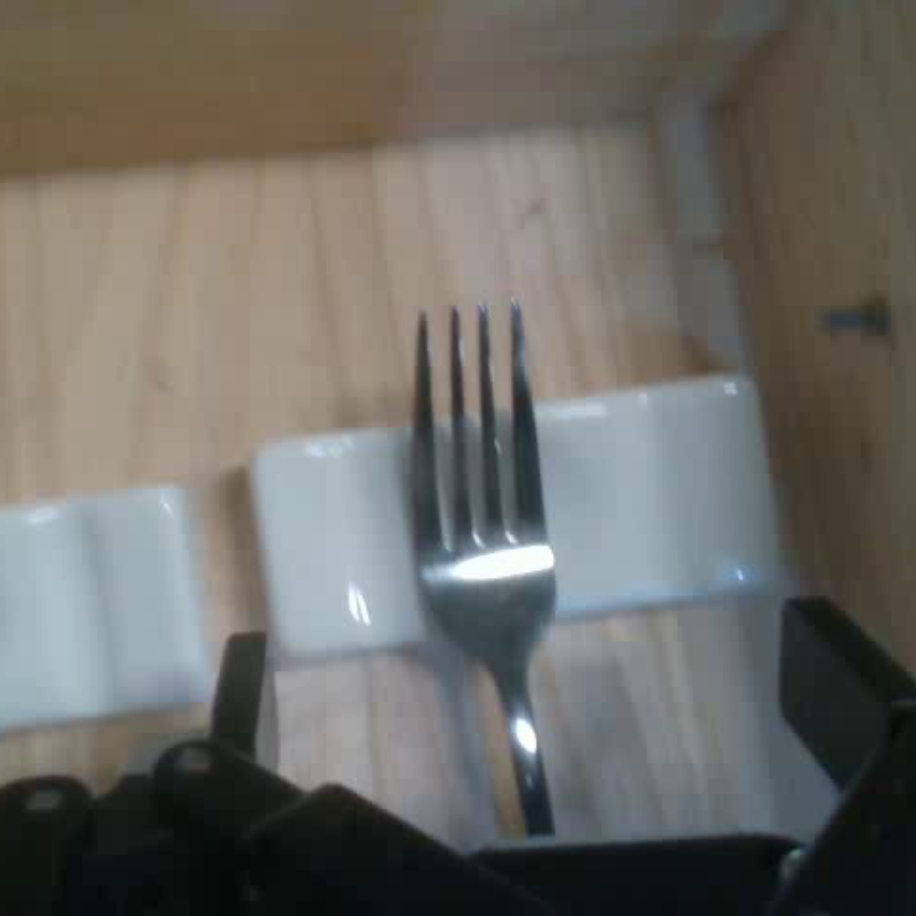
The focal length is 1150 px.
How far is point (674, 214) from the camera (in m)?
0.263
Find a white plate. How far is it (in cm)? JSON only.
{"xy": [12, 619], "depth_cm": 22.3}
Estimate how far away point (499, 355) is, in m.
0.244
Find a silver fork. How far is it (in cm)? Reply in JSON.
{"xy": [487, 571], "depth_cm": 22.4}
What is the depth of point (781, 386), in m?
0.246
